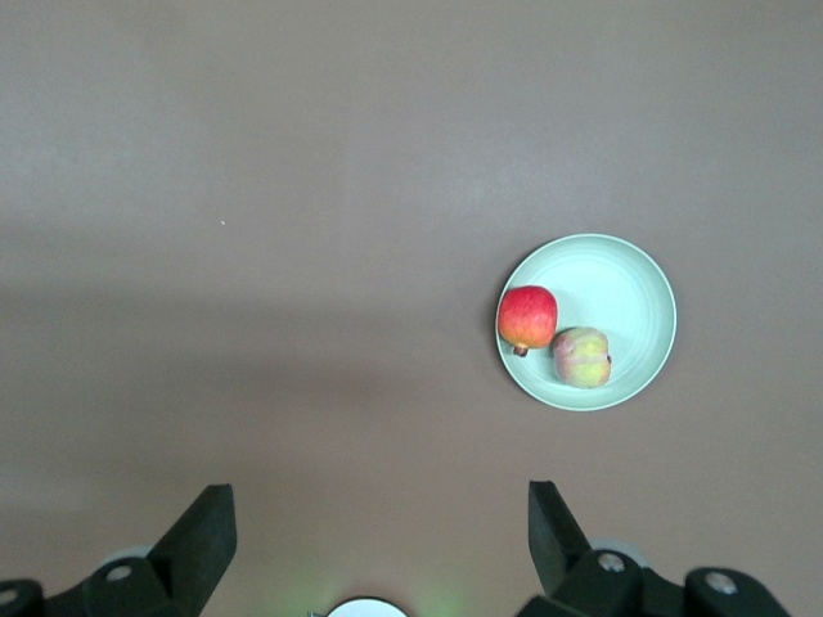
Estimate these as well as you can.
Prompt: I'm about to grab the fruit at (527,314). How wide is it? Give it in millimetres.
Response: 67

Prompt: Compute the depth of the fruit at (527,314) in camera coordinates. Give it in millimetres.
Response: 573

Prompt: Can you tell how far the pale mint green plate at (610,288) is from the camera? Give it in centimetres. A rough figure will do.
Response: 63

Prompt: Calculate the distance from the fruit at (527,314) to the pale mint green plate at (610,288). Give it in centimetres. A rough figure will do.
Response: 14

